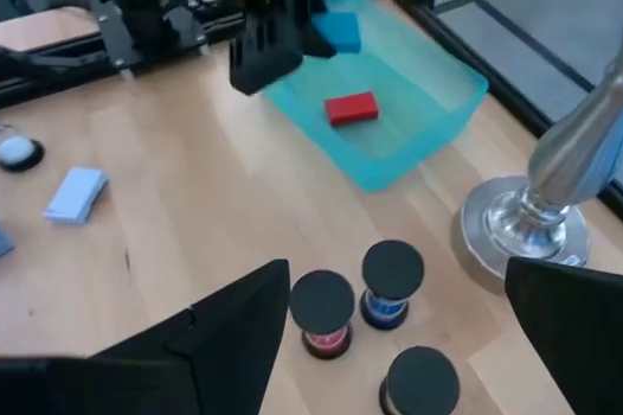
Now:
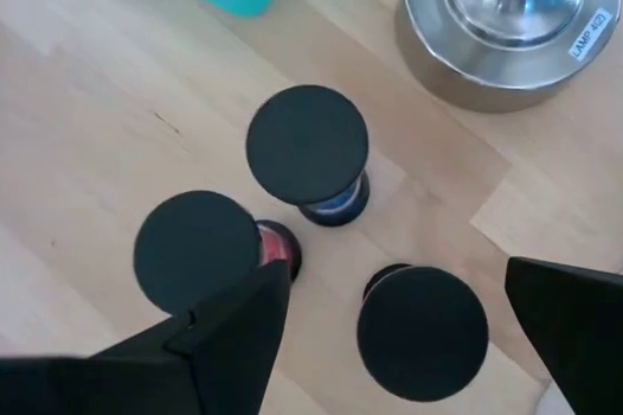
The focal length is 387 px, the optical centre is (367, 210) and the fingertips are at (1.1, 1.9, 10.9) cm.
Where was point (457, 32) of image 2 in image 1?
[487, 240]
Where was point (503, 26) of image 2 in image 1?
[515, 247]
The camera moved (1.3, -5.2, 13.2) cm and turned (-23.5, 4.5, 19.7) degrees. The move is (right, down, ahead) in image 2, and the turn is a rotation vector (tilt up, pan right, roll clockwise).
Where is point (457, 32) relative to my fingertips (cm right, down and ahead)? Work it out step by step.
Same point in image 1: (487, 240)
Lens distortion: small
Corrected for the turn = (487, 240) rotated by (23.5, -4.5, -19.7) degrees = (437, 40)
Disparity in x = 437 − 457 = -20 px
Pixels from centre = 437 − 367 = 70 px
Depth = (focal length × move right − pixels from centre × move ahead) ÷ disparity = (387 × 1.3 − 70 × 13.2) ÷ (-20) = (503.1 − 924) ÷ (-20) = -420.9 ÷ (-20) = 21.0 cm
Right of the camera = (x − centre x) × depth ÷ focal length = (457 − 367) × 21.0 ÷ 387 = 4.9 cm
Down from the camera = (y − centre y) × depth ÷ focal length = (32 − 210) × 21.0 ÷ 387 = -9.7 cm
Offset = (right, down, depth) − fingertips = (4.9, -9.7, 21.0) − (1.1, 1.9, 10.9) = (3.8, -11.6, 10.1) cm
Is that point where the fingertips would close? no
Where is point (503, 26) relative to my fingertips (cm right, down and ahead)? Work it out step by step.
Same point in image 1: (515, 247)
Lens distortion: small
Corrected for the turn = (515, 247) rotated by (23.5, -4.5, -19.7) degrees = (466, 37)
Disparity in x = 466 − 503 = -37 px
Pixels from centre = 466 − 367 = 99 px
Depth = (focal length × move right − pixels from centre × move ahead) ÷ disparity = (387 × 1.3 − 99 × 13.2) ÷ (-37) = (503.1 − 1306.8) ÷ (-37) = -803.7 ÷ (-37) = 21.7 cm
Right of the camera ≈ 7.8 cm
Down from the camera ≈ -10.5 cm
Offset = (right, down, depth) − fingertips = (7.8, -10.5, 21.7) − (1.1, 1.9, 10.9) = (6.7, -12.4, 10.8) cm
Is that point where the fingertips would close? no
